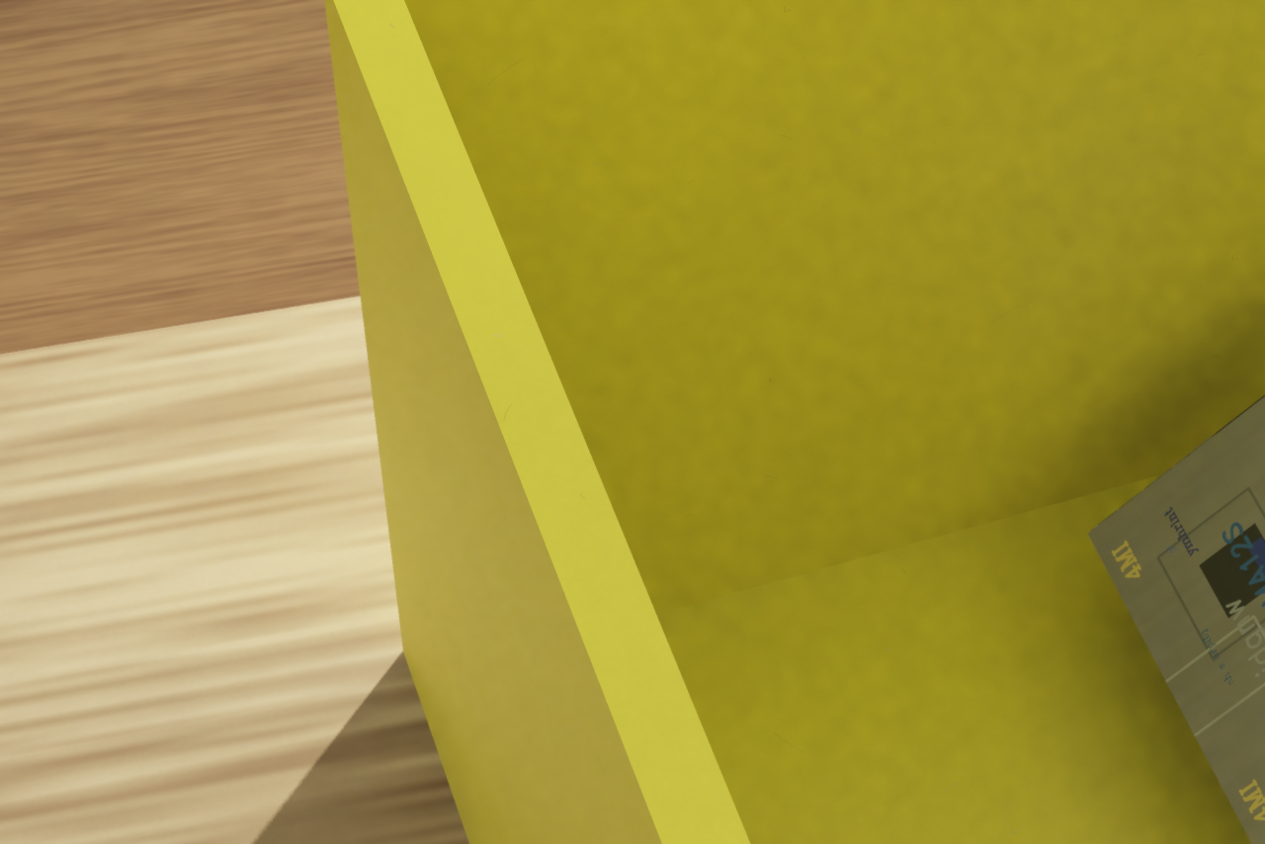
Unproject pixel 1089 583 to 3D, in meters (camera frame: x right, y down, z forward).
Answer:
(0.085, 0.030, 0.569)

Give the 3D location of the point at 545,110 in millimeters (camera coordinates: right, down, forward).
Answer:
(-13, -46, 455)

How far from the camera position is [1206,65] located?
49.6cm

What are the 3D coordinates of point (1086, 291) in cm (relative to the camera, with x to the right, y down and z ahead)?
(7.9, -2.3, 53.2)

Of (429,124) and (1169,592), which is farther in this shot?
(1169,592)

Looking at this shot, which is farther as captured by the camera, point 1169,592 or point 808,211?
point 1169,592

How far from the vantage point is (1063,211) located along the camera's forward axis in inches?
20.21

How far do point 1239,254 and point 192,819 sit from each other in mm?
210

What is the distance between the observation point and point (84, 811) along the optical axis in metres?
0.543

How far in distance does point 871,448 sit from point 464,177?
16.0 centimetres

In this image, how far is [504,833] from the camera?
48.4 centimetres

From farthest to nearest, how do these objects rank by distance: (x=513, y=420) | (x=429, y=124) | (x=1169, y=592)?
(x=1169, y=592) → (x=429, y=124) → (x=513, y=420)

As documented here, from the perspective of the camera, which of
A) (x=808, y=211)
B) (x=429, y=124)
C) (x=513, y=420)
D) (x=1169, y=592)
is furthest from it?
(x=1169, y=592)

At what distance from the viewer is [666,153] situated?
1.544 ft

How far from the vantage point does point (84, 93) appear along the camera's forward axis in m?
1.732

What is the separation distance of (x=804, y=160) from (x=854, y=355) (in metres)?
0.053

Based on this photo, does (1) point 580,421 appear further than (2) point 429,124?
Yes

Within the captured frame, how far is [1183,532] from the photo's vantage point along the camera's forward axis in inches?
21.07

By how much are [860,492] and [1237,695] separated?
3.13 inches

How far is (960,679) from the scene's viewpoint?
0.556 m

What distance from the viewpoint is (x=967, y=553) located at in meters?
0.573

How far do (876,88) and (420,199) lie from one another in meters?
0.099

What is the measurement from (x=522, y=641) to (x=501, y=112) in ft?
0.284
